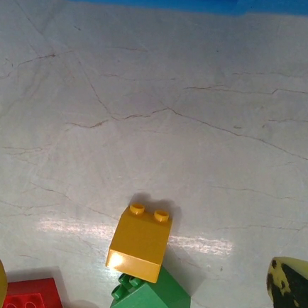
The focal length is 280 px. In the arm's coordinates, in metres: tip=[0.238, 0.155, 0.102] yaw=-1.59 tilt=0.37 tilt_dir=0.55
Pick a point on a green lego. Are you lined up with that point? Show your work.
Green lego: at (153, 305)
Spot straight below the gripper: (164, 201)
Offset right in the image ≈ -0.003 m
Offset up in the image ≈ -0.056 m
Image right, in the arm's axes = (cos(yaw), sin(yaw)) = (cos(-1.59), sin(-1.59)) = (-0.019, -1.000)
Image up, in the arm's axes = (-sin(yaw), cos(yaw)) = (1.000, -0.019)
Move = offset right × image right + offset up × image up = -0.003 × (-0.019, -1.000) + (-0.056) × (1.000, -0.019) = (-0.056, 0.004) m
New position = tip + move = (0.238, 0.155) + (-0.056, 0.004) = (0.182, 0.159) m
Distance to move = √((-0.056)² + 0.004²) = 0.056 m
Lined up (within 0.02 m)? 0.056 ≥ 0.02, so no
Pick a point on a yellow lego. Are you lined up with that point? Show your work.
Yellow lego: at (141, 241)
Spot straight below the gripper: (164, 201)
Offset right in the image ≈ -0.012 m
Offset up in the image ≈ -0.019 m
Image right, in the arm's axes = (cos(yaw), sin(yaw)) = (cos(-1.59), sin(-1.59)) = (-0.019, -1.000)
Image up, in the arm's axes = (-sin(yaw), cos(yaw)) = (1.000, -0.019)
Move = offset right × image right + offset up × image up = -0.012 × (-0.019, -1.000) + (-0.019) × (1.000, -0.019) = (-0.019, 0.012) m
New position = tip + move = (0.238, 0.155) + (-0.019, 0.012) = (0.219, 0.167) m
Distance to move = √((-0.019)² + 0.012²) = 0.022 m
Lined up (within 0.02 m)? 0.022 ≥ 0.02, so no
